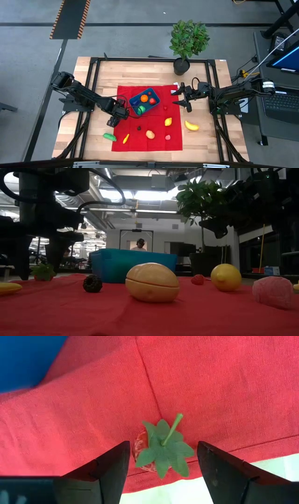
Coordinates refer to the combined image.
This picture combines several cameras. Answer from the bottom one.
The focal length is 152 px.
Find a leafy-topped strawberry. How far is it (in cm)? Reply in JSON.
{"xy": [161, 448], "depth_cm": 9.4}
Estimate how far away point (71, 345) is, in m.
0.102
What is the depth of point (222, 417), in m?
0.104
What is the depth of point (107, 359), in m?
0.102
